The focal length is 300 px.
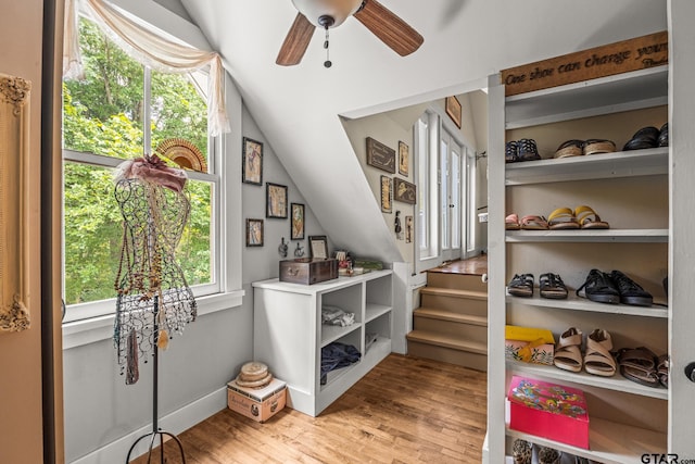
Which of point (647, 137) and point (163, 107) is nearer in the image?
point (647, 137)

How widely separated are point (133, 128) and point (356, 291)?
6.53ft

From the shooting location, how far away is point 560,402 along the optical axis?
1.38m

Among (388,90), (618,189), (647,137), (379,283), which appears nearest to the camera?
(647,137)

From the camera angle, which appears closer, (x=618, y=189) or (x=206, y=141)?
(x=618, y=189)

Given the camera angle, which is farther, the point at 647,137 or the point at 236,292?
the point at 236,292

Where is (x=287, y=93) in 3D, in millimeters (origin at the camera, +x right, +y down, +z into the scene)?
(-422, -966, 2121)

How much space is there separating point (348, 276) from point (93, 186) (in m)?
1.85

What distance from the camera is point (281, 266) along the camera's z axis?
2.41 metres

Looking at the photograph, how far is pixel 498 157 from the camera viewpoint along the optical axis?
1.37 meters

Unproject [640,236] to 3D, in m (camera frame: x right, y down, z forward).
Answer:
(1.18, 0.02, 1.22)

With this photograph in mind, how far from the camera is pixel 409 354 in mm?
3061

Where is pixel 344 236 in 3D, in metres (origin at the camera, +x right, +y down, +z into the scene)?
(-0.03, 0.04, 3.12)

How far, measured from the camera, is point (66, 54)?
4.40 feet

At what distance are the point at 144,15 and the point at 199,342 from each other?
6.53ft

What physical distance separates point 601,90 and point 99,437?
2.88m

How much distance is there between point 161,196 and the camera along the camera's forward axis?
147 centimetres

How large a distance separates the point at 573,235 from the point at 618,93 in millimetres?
654

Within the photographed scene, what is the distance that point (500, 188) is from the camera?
1.36m

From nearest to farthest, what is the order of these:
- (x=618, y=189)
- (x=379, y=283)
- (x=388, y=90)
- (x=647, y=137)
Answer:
(x=647, y=137) < (x=618, y=189) < (x=388, y=90) < (x=379, y=283)

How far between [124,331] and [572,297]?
216cm

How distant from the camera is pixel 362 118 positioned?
2.46 metres

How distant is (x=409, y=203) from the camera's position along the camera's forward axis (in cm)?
322
